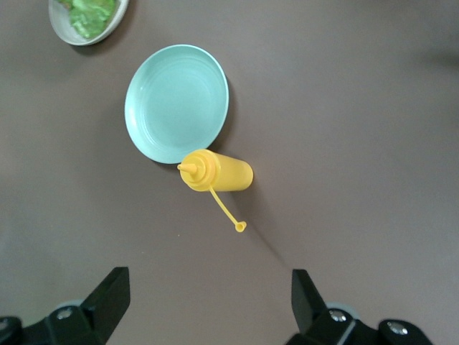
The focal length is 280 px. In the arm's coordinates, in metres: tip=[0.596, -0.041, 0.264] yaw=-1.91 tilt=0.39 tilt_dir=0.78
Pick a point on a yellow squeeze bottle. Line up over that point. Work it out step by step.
Yellow squeeze bottle: pixel (206, 170)
Going straight down, the gripper lands at: (284, 221)
Offset right in the picture: about -0.058 m
Offset up in the picture: about 0.070 m
Picture right, in the arm's axes = (cos(yaw), sin(yaw)) = (cos(-1.91), sin(-1.91)) = (-0.333, -0.943)
Picture up, in the arm's axes = (-sin(yaw), cos(yaw)) = (0.943, -0.333)
Move = offset right * picture right + offset up * picture up = -0.058 * (-0.333, -0.943) + 0.070 * (0.943, -0.333) = (0.085, 0.031) m
New position = tip + move = (0.596, -0.041) + (0.085, 0.031) = (0.681, -0.010) m
Length of the move = sqrt(0.085^2 + 0.031^2) = 0.090 m
Lined up before the move (within 0.02 m)? 0.090 >= 0.02, so no
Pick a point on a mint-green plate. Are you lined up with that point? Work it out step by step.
Mint-green plate: pixel (177, 97)
Going straight down, the gripper lands at: (284, 221)
Offset right in the picture: about -0.179 m
Offset up in the picture: about 0.208 m
Picture right, in the arm's axes = (cos(yaw), sin(yaw)) = (cos(-1.91), sin(-1.91)) = (-0.333, -0.943)
Picture up, in the arm's axes = (-sin(yaw), cos(yaw)) = (0.943, -0.333)
Move = offset right * picture right + offset up * picture up = -0.179 * (-0.333, -0.943) + 0.208 * (0.943, -0.333) = (0.256, 0.100) m
New position = tip + move = (0.596, -0.041) + (0.256, 0.100) = (0.852, 0.059) m
Length of the move = sqrt(0.256^2 + 0.100^2) = 0.275 m
Lined up (within 0.02 m)? 0.275 >= 0.02, so no
